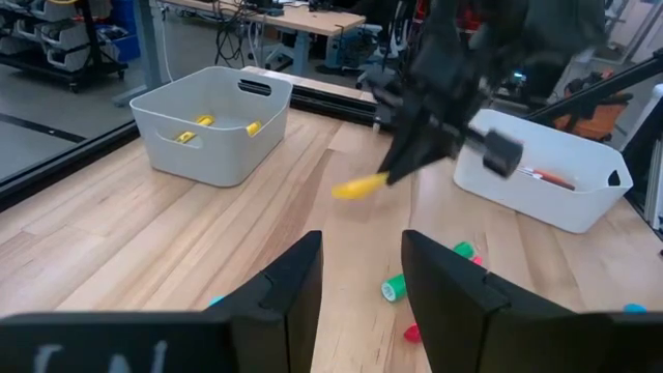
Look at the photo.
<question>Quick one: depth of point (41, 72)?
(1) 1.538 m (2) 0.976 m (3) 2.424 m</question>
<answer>3</answer>
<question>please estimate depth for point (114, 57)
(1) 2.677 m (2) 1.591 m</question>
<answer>1</answer>
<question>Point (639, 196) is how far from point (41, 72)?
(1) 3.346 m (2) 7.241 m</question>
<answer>1</answer>
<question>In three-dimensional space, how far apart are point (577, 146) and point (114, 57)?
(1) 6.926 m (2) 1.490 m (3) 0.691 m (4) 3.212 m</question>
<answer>4</answer>
